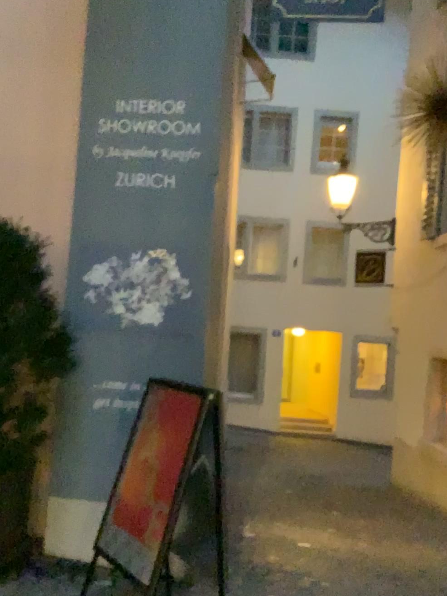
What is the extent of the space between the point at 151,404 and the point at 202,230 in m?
1.17

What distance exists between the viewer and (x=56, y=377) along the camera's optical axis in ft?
12.8

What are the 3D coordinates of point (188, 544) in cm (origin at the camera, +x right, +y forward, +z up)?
(-15, 324, -111)

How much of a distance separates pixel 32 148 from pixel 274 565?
2.98 meters

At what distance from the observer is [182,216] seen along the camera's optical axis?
13.7 feet

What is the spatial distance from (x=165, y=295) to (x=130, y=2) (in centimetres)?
174

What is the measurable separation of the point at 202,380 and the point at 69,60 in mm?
2106

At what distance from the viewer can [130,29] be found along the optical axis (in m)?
4.29

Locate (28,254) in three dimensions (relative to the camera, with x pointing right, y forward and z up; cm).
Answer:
(-101, 373, 22)

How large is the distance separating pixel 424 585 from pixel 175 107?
328 cm

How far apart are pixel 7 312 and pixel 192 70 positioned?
5.80 ft

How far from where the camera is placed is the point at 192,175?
13.8 feet

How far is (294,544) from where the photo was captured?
16.3 ft

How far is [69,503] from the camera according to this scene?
13.3ft

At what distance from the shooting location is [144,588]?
3051 millimetres

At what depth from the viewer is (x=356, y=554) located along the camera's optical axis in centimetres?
496

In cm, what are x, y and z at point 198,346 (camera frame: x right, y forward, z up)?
(-14, 412, -28)

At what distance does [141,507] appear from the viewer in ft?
10.5
